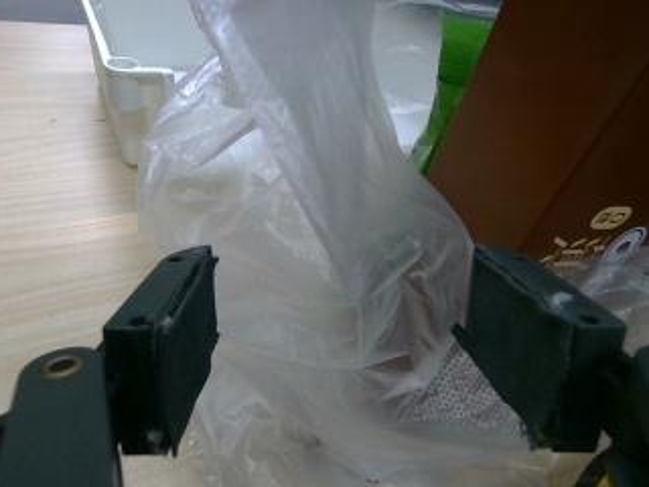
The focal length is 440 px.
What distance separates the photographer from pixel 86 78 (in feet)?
1.230

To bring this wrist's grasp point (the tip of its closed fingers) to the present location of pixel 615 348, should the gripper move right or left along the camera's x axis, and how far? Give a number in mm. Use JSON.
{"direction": "right", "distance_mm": 39}

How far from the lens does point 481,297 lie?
9.4cm

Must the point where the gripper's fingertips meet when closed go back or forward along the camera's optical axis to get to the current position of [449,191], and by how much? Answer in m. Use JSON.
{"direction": "forward", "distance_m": 0.036}

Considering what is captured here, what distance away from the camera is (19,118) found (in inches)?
12.20

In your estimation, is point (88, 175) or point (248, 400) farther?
point (88, 175)

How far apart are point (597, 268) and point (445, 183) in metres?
0.053

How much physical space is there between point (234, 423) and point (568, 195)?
13.1 cm

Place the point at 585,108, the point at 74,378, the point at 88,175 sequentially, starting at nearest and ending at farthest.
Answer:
the point at 74,378 < the point at 585,108 < the point at 88,175

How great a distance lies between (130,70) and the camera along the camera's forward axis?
233 mm

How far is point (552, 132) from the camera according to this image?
0.112 m

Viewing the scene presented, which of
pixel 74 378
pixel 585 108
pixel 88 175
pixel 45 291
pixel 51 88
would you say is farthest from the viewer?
pixel 51 88

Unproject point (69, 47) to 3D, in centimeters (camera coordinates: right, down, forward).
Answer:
(-24.4, -18.8, 41.0)

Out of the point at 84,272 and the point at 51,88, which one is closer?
the point at 84,272

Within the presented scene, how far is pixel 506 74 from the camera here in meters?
0.126

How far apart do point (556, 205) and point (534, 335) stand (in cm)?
5.1

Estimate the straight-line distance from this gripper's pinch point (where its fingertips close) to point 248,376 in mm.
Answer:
76

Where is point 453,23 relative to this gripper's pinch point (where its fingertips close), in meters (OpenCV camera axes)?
(0.038, -0.081, 0.034)

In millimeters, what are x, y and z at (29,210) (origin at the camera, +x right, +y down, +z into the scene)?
(-172, -20, 249)

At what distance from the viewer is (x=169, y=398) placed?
70 millimetres

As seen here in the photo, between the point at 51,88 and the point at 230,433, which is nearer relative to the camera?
the point at 230,433

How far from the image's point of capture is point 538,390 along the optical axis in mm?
76

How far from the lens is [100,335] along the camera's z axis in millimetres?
201

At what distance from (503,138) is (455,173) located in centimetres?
2.3

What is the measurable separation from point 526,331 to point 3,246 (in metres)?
0.254

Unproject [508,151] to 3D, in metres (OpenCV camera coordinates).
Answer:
(0.052, -0.026, 0.126)

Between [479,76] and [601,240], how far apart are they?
0.197 feet
